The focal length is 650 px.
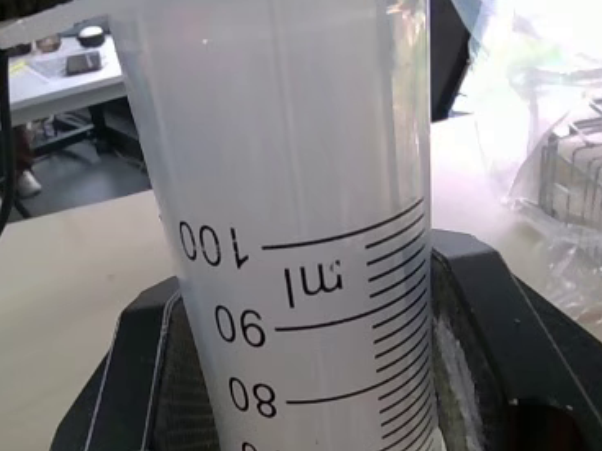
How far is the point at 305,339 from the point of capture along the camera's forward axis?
7.3 centimetres

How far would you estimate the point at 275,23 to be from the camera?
6.4cm

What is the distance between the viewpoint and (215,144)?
0.068 metres

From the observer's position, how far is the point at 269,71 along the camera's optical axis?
6.5 centimetres

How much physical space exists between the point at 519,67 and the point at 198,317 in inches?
19.49

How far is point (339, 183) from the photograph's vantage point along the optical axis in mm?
69

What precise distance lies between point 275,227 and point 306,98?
0.014m

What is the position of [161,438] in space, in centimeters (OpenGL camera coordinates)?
(-1.4, -2.1, -6.3)

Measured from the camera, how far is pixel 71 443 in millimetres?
62

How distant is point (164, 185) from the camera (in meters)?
0.074

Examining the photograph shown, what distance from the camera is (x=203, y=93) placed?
6.6 centimetres

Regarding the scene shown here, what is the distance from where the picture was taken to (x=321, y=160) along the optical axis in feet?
0.223

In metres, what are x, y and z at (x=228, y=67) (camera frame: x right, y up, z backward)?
(-0.007, 0.016, -0.065)

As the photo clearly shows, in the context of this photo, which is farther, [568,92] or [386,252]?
[568,92]

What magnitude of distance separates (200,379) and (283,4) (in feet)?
0.157

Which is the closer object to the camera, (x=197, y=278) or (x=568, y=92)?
(x=197, y=278)

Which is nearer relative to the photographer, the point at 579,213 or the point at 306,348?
the point at 306,348

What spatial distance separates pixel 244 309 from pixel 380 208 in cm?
1.9

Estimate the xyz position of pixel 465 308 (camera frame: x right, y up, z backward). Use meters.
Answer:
(0.018, -0.009, -0.072)

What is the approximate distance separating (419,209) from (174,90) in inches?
1.23
